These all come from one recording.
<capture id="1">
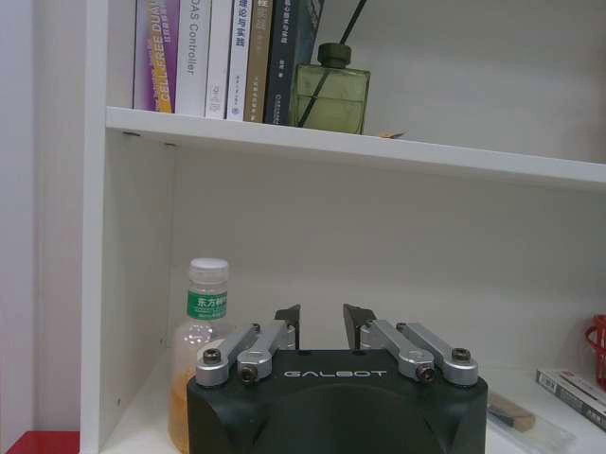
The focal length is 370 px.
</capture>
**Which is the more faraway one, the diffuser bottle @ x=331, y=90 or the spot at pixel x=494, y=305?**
The spot at pixel x=494, y=305.

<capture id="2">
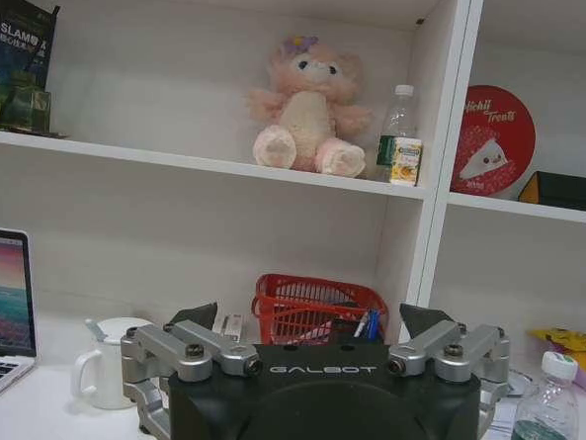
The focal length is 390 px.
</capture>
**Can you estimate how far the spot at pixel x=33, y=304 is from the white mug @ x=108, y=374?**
About 167 mm.

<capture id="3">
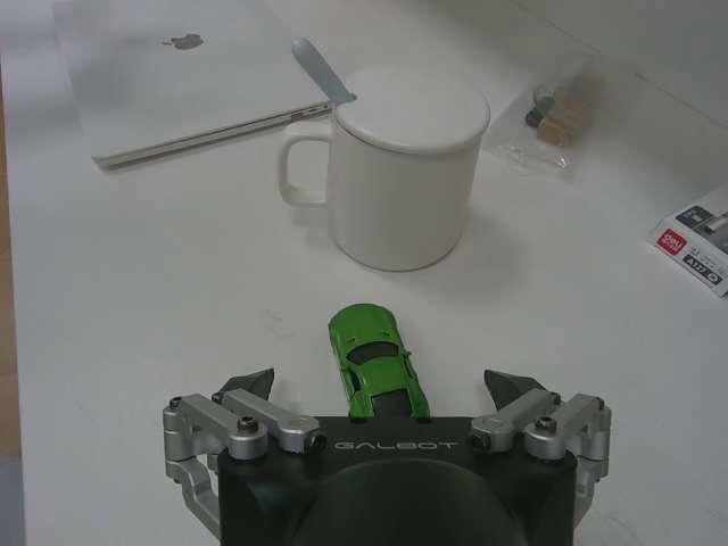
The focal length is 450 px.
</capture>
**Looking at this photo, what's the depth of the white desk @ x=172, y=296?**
About 272 mm.

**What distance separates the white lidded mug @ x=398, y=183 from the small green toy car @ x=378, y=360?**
About 93 mm.

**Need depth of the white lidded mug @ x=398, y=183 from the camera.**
About 236 mm.

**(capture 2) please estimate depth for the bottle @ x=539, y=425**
About 430 mm.

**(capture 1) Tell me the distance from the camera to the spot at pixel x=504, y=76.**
About 590 mm.

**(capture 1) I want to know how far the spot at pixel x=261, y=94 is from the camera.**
About 386 mm.

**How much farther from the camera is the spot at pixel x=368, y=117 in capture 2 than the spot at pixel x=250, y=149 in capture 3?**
370 mm.

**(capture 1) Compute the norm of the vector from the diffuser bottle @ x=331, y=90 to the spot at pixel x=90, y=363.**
About 396 mm.

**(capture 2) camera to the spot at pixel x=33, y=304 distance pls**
About 556 mm.

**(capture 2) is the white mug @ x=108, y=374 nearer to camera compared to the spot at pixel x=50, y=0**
Yes.

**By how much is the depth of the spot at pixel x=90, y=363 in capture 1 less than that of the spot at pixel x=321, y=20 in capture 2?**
452 mm.

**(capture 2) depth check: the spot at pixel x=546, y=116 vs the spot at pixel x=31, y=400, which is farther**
The spot at pixel x=546, y=116.

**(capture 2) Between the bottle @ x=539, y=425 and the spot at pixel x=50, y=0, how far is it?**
About 1124 mm.

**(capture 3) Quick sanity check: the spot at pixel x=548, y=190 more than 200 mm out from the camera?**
Yes.

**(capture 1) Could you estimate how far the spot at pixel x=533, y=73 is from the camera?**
About 592 mm.

